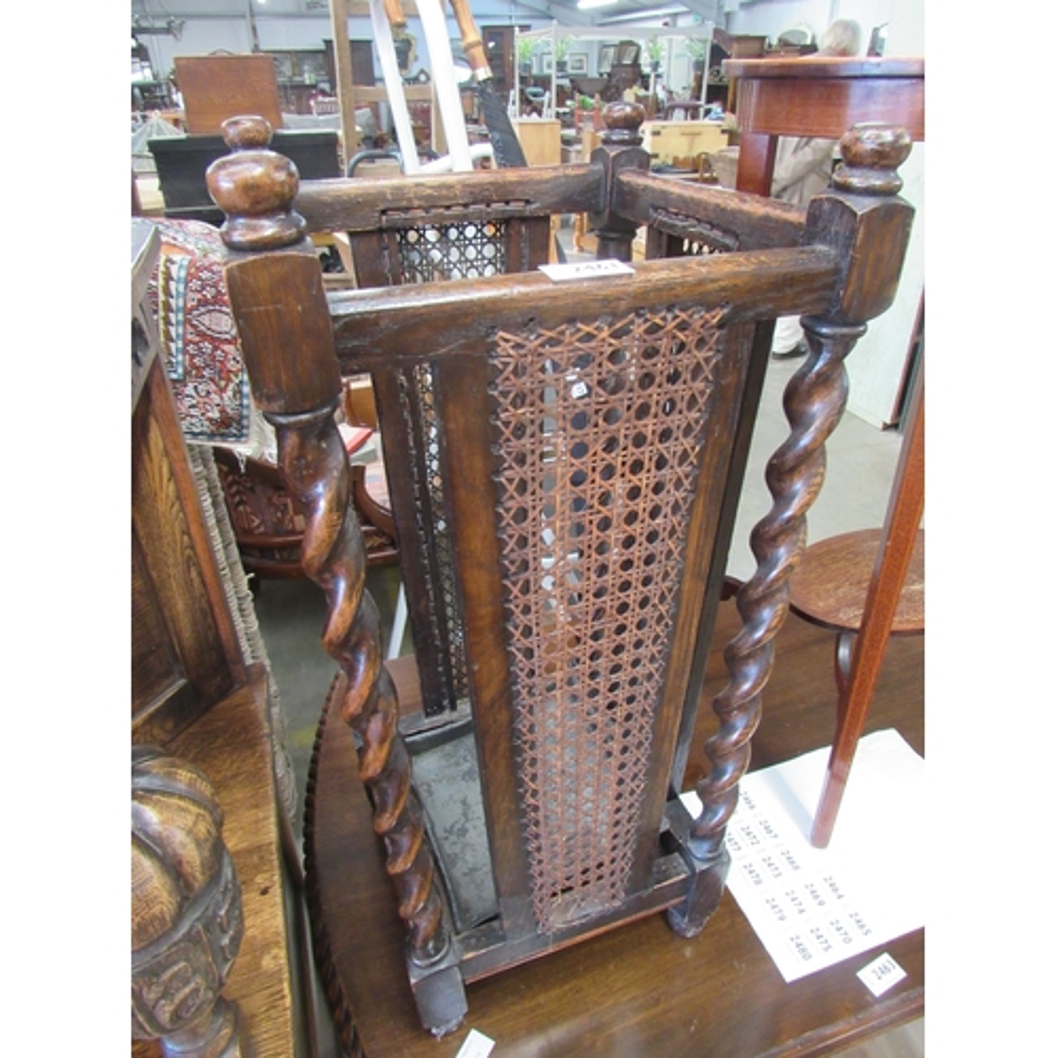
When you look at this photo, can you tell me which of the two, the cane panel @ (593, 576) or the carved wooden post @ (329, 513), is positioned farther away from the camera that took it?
cane panel

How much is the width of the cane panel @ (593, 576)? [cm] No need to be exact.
12

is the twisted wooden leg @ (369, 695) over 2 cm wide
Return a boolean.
true

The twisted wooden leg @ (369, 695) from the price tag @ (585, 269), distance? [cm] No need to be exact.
31

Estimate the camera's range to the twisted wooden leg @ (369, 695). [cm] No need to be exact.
67

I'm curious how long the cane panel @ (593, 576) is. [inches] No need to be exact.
17

